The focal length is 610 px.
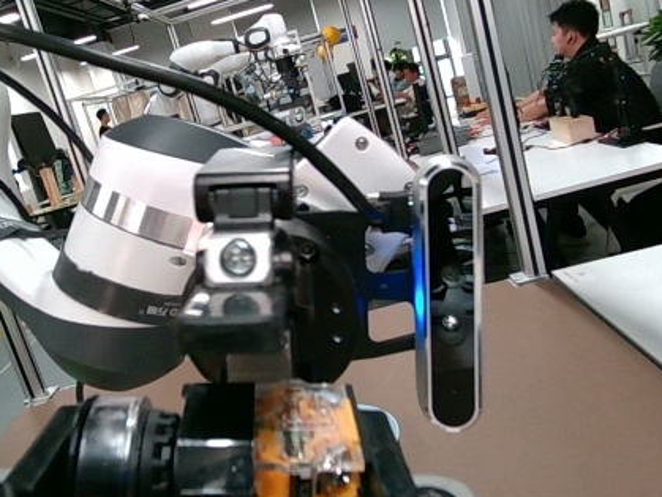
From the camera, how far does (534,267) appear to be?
53.13 inches

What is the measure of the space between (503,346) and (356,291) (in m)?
0.92

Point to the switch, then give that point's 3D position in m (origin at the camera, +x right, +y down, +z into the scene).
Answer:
[278, 474], at (-0.011, 0.046, 0.128)

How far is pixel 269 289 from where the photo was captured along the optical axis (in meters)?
0.14

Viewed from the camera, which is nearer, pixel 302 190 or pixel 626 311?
pixel 302 190

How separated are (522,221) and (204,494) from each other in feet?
4.19

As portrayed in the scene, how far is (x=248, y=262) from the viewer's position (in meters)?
0.14

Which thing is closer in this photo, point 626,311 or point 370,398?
point 370,398

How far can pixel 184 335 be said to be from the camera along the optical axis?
129 mm

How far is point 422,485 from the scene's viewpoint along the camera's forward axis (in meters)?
0.12

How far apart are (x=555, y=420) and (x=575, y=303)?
368 mm

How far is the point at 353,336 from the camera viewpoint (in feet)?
0.78

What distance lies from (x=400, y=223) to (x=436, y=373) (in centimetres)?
5.6

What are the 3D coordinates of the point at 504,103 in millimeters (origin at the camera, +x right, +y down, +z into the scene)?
(353, -299, 1278)

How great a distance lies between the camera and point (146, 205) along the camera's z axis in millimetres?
262

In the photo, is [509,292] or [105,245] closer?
[105,245]

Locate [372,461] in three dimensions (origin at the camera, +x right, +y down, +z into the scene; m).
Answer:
(0.008, 0.045, 0.132)

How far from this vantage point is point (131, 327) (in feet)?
0.92
